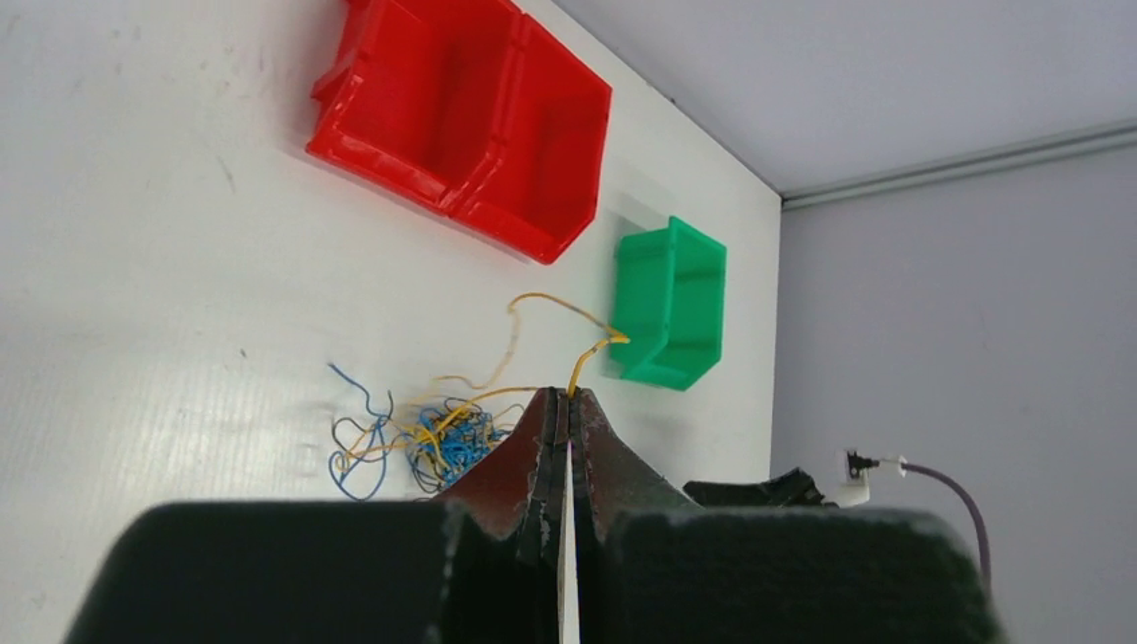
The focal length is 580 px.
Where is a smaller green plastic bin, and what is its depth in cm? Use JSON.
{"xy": [669, 260], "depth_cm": 62.1}
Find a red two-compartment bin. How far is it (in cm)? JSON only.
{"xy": [463, 106], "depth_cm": 48.4}
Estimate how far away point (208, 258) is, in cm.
37.5
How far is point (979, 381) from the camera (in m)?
0.804
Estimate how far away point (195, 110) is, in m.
0.374
